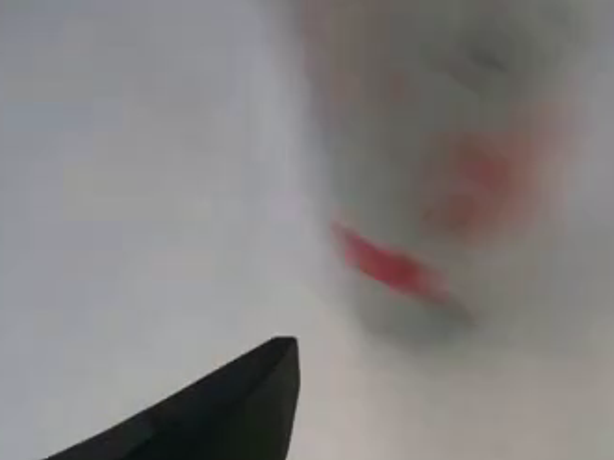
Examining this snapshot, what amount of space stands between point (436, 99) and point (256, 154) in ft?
0.23

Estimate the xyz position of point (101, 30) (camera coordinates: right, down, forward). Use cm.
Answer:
(-8.7, -8.5, 27.7)

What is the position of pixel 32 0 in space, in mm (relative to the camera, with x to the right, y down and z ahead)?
(-122, -103, 298)

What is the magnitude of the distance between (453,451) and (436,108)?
125 mm

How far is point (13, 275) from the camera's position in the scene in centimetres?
20.7

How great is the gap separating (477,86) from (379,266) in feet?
0.28

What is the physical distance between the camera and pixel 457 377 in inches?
6.32

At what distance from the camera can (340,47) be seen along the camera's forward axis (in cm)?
24.8

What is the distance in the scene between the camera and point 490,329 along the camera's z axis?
16.7 cm

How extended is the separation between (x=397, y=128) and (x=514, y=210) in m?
0.05

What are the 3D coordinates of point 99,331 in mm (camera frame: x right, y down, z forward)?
(-61, 31, 189)

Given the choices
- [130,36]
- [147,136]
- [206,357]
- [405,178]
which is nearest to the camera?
[206,357]

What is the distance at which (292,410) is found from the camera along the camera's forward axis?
0.340 feet

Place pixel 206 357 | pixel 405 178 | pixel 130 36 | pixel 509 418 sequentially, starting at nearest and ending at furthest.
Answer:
pixel 509 418
pixel 206 357
pixel 405 178
pixel 130 36

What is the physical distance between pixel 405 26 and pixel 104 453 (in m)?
0.22

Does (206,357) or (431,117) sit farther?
(431,117)

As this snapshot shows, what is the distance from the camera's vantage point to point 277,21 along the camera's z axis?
26.4 cm

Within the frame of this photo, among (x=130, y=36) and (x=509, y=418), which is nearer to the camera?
(x=509, y=418)

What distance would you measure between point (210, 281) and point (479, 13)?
156 mm

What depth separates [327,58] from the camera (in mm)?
245

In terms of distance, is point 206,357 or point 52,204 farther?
point 52,204

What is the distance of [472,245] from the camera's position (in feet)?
0.60

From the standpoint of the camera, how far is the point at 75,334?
190mm
